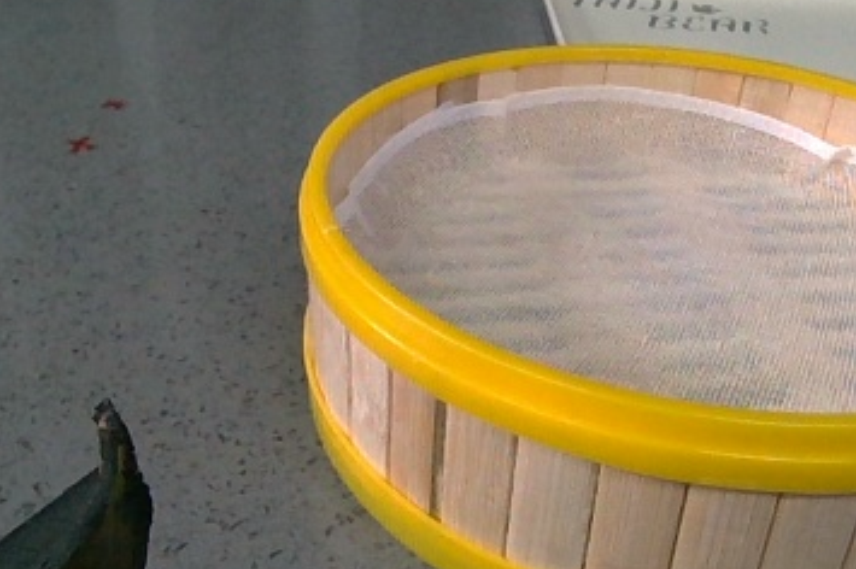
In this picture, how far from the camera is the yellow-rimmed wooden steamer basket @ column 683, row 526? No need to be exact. That's 19 centimetres.
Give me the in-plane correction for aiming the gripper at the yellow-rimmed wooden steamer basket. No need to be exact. About 4 centimetres right and 7 centimetres down.
